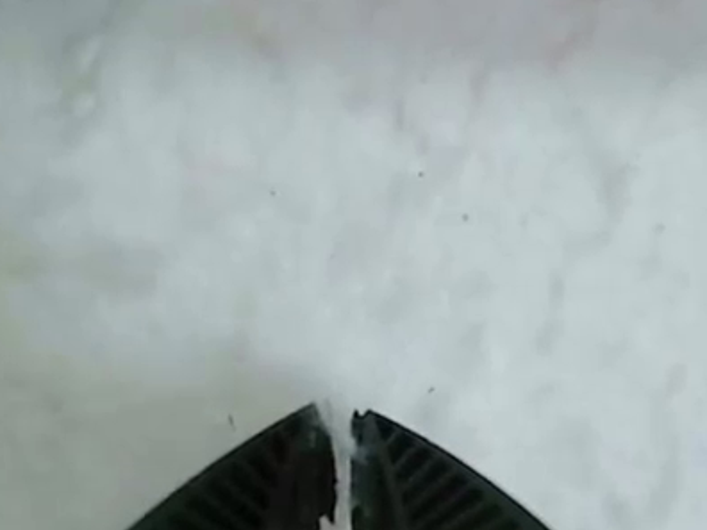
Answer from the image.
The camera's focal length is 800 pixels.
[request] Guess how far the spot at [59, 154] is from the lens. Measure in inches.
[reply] 5.5 in
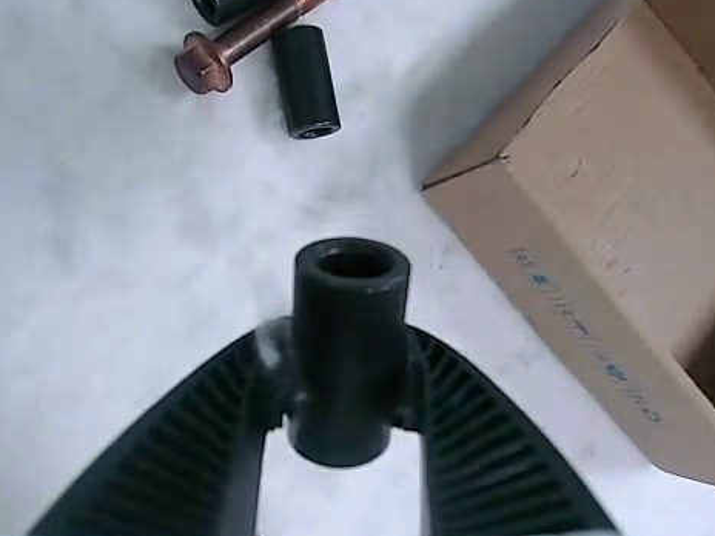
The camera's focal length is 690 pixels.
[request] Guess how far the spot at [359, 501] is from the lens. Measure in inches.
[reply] 8.6 in
